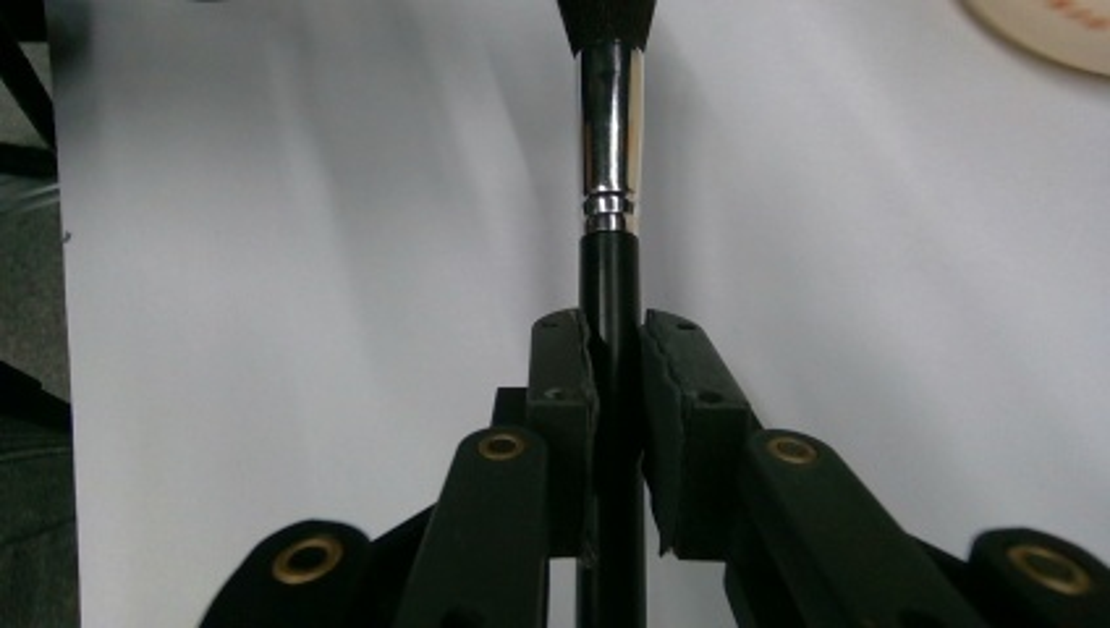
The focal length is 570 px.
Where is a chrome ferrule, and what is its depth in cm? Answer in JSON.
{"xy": [611, 61], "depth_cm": 10.2}
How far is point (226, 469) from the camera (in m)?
0.138
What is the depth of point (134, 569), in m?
0.131
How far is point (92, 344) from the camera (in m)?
0.152
